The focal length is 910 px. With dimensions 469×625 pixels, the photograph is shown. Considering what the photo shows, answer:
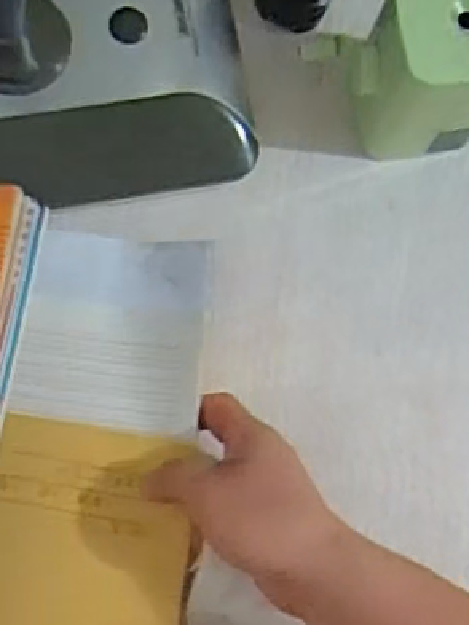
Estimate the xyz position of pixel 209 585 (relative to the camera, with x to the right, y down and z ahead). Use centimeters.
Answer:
(-1.2, 13.2, 42.9)

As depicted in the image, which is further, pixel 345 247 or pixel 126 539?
pixel 345 247

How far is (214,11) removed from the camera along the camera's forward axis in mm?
516

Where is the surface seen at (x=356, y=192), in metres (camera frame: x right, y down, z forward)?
(0.070, -0.068, 0.531)

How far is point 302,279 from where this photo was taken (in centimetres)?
51.9

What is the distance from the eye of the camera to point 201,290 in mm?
480

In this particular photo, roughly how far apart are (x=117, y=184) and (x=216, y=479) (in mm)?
183

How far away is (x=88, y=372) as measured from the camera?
47.4 centimetres

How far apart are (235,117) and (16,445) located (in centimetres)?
21.1

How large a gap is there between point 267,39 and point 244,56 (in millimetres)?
19

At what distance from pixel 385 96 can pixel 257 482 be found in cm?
20.8

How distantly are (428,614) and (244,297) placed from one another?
208 millimetres

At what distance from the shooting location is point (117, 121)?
0.506 meters

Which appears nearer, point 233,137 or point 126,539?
point 126,539

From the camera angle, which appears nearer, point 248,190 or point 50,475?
point 50,475

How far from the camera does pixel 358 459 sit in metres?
0.499

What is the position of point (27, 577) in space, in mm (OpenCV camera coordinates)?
(-105, 134, 453)

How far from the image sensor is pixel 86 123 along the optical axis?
0.504 meters

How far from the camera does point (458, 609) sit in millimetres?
366

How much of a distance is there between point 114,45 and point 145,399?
188mm

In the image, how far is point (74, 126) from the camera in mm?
503
